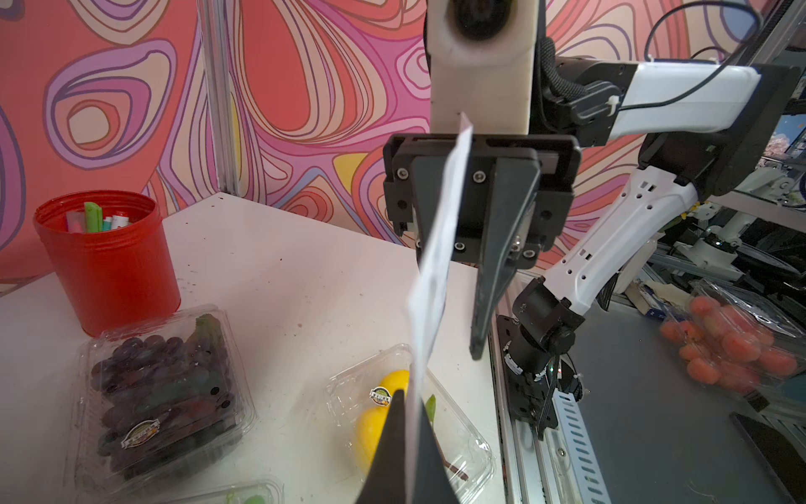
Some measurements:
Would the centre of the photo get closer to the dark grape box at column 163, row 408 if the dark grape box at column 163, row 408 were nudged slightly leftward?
No.

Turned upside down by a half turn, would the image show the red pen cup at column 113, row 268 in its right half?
Yes.

